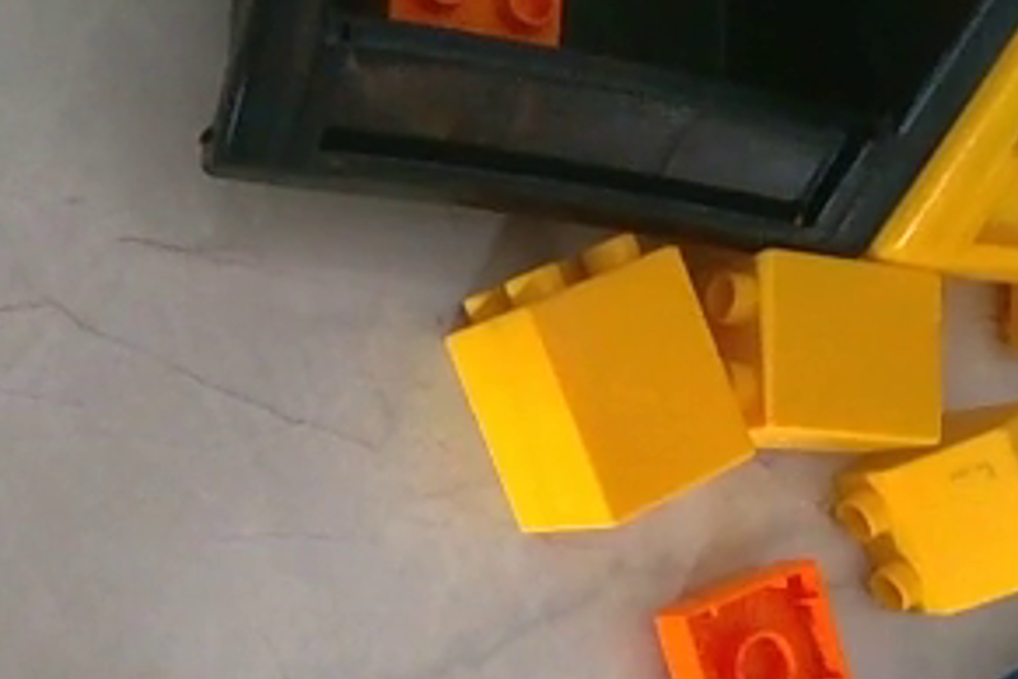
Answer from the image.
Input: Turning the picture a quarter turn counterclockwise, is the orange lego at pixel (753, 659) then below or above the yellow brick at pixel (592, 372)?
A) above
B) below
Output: A
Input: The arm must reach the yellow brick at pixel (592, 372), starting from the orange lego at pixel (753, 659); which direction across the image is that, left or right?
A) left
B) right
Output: A
